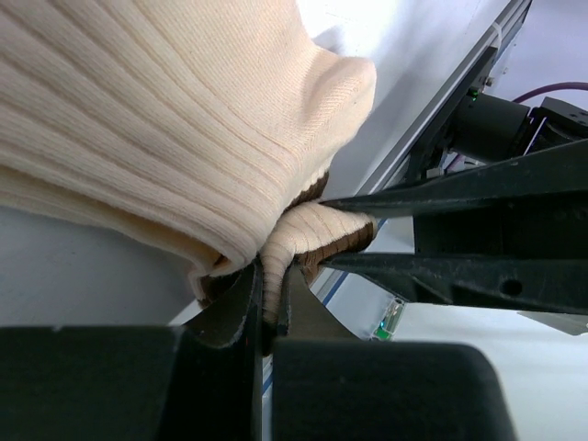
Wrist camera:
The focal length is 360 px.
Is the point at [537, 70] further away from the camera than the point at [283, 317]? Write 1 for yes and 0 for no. 1
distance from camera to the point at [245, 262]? About 12.0 centimeters
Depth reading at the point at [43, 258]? About 8.0 centimeters
